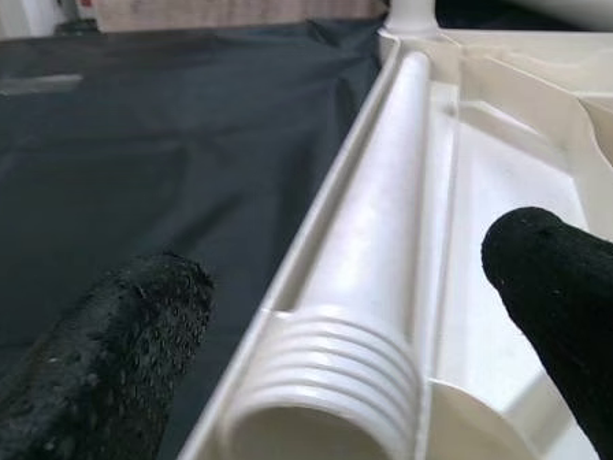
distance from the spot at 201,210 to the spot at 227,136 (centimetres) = 10
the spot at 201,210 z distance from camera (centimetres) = 29
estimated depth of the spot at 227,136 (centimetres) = 38
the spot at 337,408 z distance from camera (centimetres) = 11
